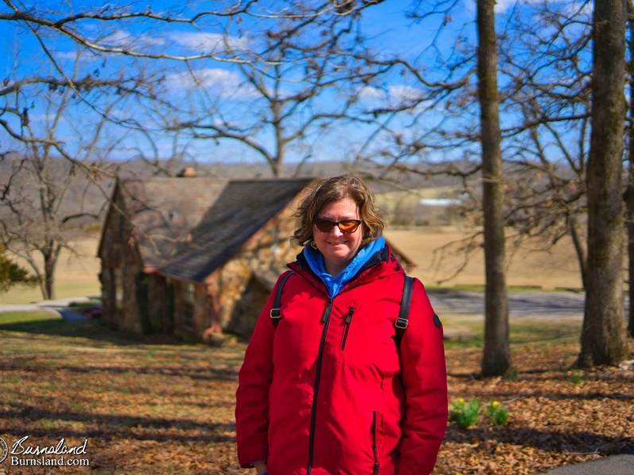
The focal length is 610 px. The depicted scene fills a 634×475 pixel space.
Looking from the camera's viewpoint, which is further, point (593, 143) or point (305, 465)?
point (593, 143)

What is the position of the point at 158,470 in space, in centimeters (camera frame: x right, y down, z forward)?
(-132, 194, 510)

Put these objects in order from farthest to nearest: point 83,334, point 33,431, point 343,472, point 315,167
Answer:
1. point 315,167
2. point 83,334
3. point 33,431
4. point 343,472

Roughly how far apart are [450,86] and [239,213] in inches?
486

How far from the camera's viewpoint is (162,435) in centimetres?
634

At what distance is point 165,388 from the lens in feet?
30.7

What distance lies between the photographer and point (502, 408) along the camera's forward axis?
18.3 feet

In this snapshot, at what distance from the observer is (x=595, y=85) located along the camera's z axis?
24.8ft

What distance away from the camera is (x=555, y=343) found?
43.5 feet

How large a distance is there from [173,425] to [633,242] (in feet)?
26.7

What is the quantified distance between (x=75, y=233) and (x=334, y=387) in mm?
19582

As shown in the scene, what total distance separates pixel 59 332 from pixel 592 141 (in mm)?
13488

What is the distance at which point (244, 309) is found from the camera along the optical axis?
19.0m

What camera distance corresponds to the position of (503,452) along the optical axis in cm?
506

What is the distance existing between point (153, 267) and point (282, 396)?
18.5 m

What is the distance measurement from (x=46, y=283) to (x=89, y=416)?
23.3 ft

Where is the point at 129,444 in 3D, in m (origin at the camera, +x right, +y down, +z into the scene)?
(-1.80, 1.99, 5.88)

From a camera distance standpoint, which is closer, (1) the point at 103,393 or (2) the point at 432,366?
(2) the point at 432,366

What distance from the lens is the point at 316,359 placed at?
256 cm

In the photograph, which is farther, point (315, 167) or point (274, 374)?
point (315, 167)

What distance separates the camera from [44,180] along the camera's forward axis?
902 centimetres

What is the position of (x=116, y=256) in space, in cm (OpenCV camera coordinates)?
(-728, 70, 2225)

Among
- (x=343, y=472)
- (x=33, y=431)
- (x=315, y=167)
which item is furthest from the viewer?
(x=315, y=167)
